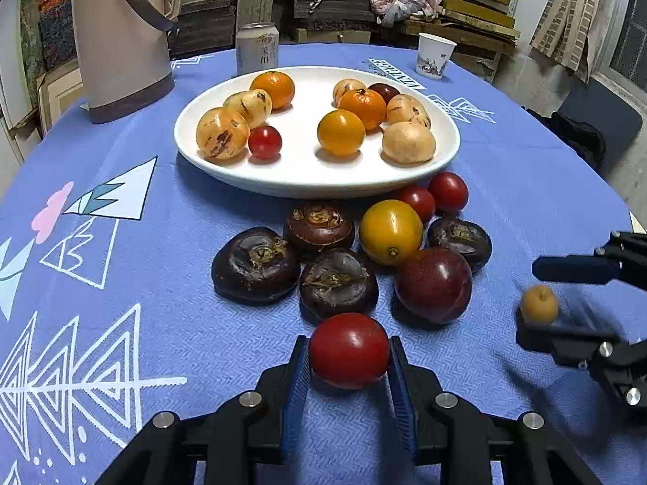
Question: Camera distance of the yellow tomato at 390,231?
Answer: 15.5 centimeters or so.

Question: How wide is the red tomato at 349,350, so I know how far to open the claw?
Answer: 3.1 centimeters or so.

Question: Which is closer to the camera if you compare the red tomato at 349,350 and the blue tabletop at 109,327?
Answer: The red tomato.

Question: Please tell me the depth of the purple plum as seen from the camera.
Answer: 13.2 centimeters or so.

